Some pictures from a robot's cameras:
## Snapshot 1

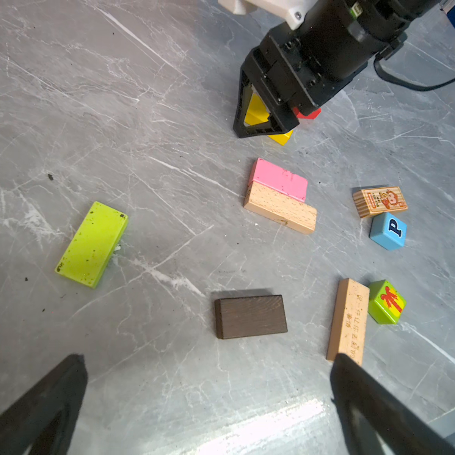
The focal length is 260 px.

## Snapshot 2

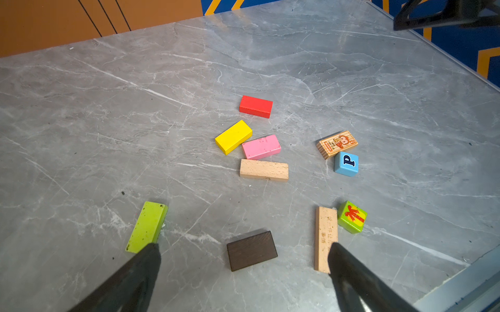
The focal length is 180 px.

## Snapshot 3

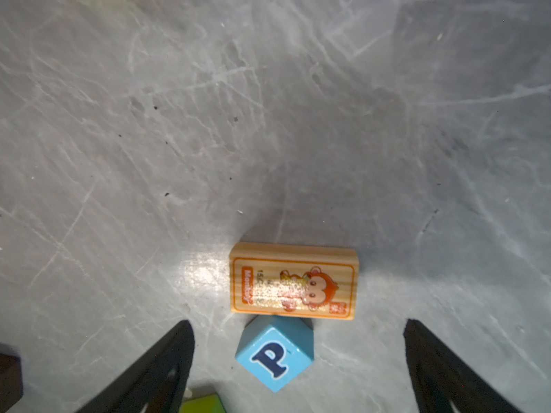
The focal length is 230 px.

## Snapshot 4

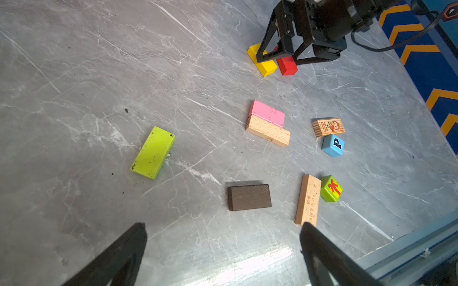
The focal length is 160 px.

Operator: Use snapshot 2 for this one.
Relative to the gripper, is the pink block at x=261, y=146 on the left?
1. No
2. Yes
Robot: 1
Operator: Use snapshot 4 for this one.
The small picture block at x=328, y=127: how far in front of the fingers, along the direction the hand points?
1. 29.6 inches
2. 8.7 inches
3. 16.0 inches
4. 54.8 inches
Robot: 2
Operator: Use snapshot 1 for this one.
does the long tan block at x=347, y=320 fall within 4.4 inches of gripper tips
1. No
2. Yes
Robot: 1
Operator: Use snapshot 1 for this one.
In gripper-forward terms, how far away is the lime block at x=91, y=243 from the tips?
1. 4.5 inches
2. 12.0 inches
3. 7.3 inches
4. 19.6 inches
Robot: 1
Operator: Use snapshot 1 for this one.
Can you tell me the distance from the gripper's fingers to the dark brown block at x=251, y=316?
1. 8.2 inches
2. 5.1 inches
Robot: 2
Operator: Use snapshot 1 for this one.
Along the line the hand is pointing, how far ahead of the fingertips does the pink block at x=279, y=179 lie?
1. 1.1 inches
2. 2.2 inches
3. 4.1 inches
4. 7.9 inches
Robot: 4
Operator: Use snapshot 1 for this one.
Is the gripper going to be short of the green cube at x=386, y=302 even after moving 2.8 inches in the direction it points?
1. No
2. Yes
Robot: 2
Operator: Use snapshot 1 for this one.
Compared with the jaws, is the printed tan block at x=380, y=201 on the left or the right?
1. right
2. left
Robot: 1
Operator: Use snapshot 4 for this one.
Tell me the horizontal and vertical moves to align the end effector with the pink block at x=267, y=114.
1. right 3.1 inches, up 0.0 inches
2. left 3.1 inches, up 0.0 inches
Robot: 1
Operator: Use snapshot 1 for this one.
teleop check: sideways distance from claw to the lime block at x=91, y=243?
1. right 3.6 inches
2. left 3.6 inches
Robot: 2
